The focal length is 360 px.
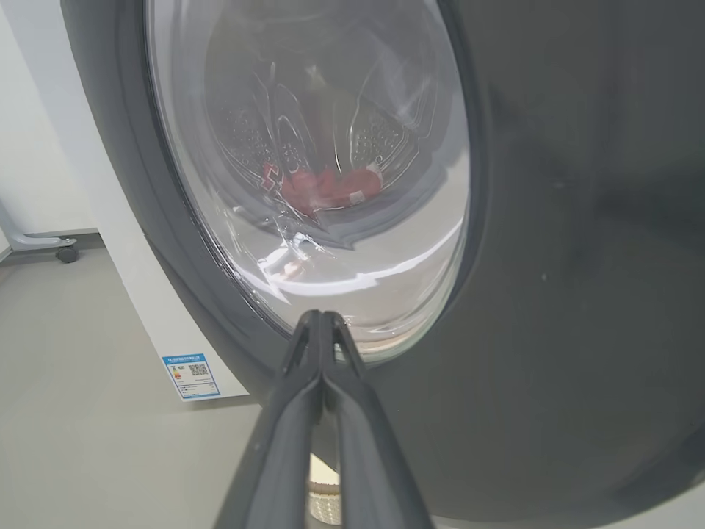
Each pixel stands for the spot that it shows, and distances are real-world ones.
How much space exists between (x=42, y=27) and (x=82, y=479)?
1.690ft

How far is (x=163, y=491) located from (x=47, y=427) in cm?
20.9

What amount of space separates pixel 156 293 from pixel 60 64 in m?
0.266

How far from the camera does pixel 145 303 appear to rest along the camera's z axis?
455 mm

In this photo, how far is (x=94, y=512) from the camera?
38.9cm

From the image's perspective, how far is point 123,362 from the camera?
1.864 feet

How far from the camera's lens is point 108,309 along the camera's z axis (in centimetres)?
66.1

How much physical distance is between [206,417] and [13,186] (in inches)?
33.33

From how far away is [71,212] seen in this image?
0.887 m

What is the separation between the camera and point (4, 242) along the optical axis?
34.05 inches

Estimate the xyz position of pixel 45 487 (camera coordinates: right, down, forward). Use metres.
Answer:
(-0.395, 0.288, 0.397)

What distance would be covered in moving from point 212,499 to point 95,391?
263 millimetres

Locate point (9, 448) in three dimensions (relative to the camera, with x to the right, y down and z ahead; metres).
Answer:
(-0.475, 0.256, 0.424)

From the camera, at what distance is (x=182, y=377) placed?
20.97 inches

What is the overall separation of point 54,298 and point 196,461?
486mm

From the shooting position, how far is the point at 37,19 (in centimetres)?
27.6

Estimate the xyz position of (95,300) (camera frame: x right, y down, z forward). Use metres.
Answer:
(-0.524, 0.072, 0.676)

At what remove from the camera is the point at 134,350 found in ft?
1.937
